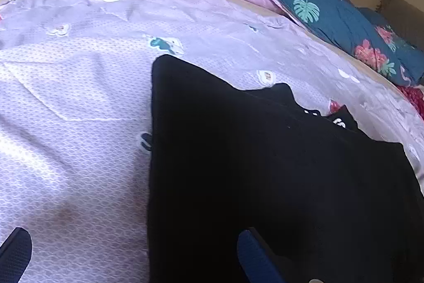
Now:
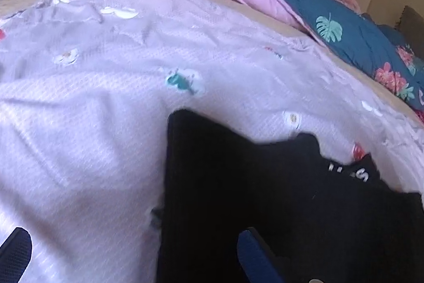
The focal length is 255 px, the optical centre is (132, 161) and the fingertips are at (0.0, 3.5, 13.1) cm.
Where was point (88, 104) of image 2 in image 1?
[81, 61]
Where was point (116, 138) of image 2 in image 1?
[107, 85]
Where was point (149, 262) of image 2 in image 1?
[143, 174]
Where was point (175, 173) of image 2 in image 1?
[162, 104]
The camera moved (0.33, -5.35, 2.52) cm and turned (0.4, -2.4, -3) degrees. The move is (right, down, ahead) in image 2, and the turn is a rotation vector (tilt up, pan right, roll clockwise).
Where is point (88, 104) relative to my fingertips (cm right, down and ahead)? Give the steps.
Same point in image 1: (81, 61)
Lens distortion: too large to triangulate
Depth by eye ≈ 22.9 cm
Right of the camera ≈ -4.1 cm
Down from the camera ≈ -5.2 cm
From the fingertips = (right, down, depth) − fingertips = (-4.1, -5.2, 22.9) − (0.0, 3.5, 13.1) = (-4.1, -8.7, 9.8) cm
Between the fingers? no
